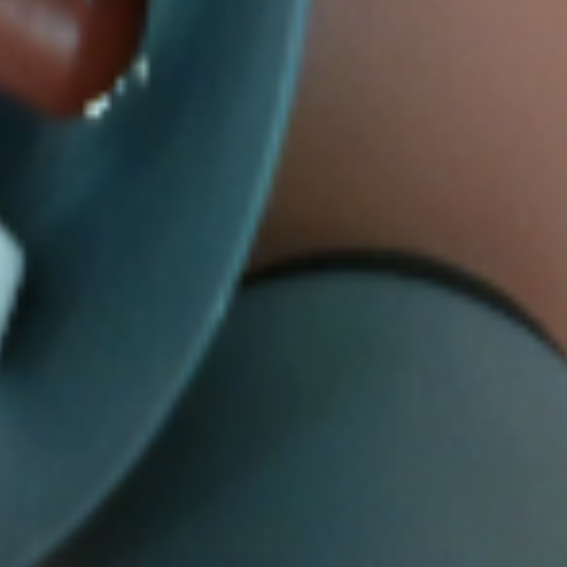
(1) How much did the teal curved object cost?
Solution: Can't tell its price from the photo.
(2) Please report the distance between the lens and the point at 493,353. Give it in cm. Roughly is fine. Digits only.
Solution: 12
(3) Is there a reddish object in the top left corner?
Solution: Yes, a shiny reddish object is partly visible in the top left corner.
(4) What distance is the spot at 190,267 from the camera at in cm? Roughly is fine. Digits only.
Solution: 9
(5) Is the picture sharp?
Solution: No, the picture is blurry and low in detail.
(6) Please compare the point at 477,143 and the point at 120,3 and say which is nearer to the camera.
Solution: point at 120,3
